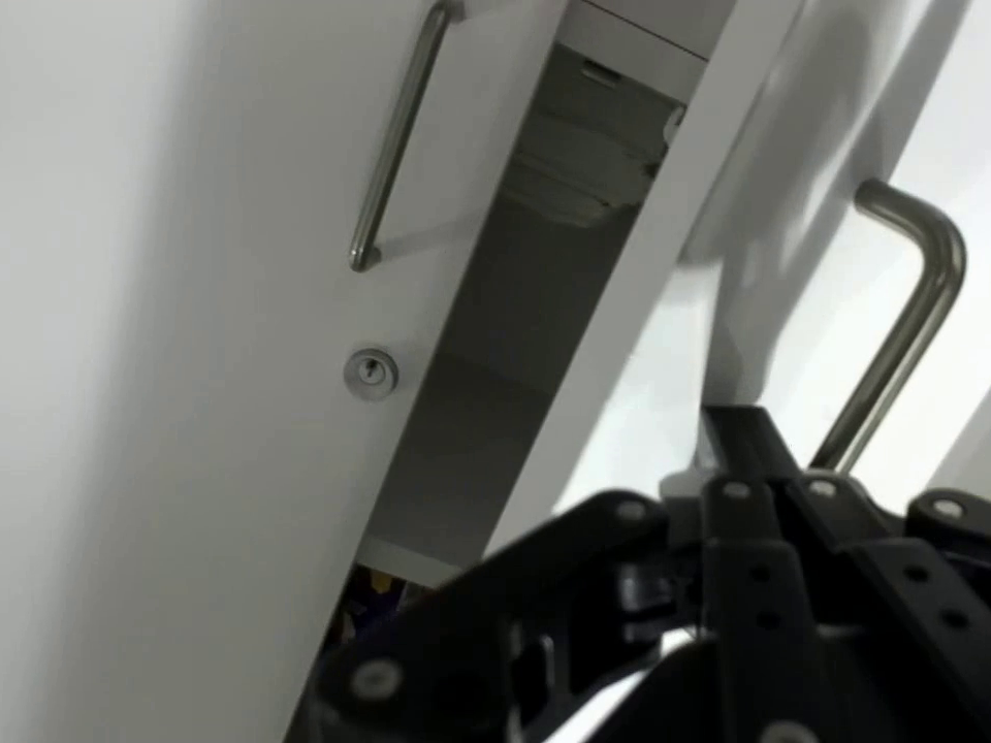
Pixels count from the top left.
Which way, leftward or rightward in the camera's view, must the lock be slid to knock into the handle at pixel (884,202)? Answer: Rightward
If the lock and the handle exchange spots in this image, where does the lock sit relative to the handle, right or left? Answer: Right
